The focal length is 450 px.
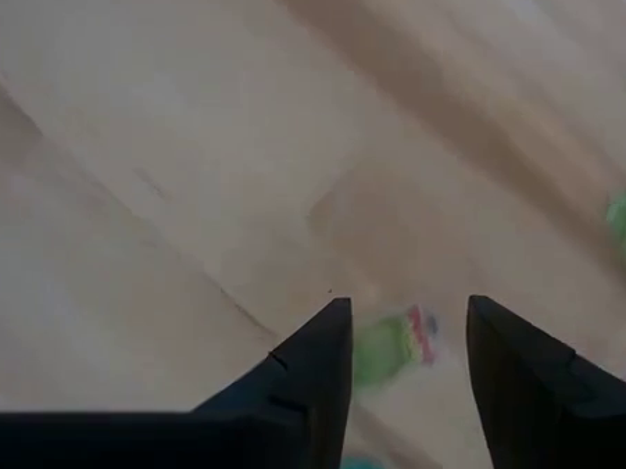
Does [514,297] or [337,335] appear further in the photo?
[514,297]

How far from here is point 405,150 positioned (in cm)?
20.3

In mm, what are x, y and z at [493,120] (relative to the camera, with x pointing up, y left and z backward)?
(54, -85, -204)

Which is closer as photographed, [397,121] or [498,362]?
[498,362]

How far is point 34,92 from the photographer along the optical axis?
201 millimetres

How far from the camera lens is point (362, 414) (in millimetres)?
203

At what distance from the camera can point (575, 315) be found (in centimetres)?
20.5

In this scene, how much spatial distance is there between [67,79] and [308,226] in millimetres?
119

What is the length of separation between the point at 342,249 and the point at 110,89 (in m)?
0.12

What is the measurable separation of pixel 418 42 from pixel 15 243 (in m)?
0.20

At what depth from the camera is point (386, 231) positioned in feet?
0.67

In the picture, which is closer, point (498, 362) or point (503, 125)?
point (498, 362)

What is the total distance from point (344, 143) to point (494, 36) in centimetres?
8.8

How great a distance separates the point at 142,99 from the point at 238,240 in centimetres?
7.3

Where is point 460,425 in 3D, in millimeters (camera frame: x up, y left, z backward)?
(-89, -69, -204)

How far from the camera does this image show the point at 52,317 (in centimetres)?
20.1

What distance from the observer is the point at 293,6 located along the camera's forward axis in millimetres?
202

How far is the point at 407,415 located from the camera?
20.4cm

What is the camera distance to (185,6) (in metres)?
0.20

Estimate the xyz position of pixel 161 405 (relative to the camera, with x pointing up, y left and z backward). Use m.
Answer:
(-0.074, 0.065, -0.202)

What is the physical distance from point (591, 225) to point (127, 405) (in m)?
0.23
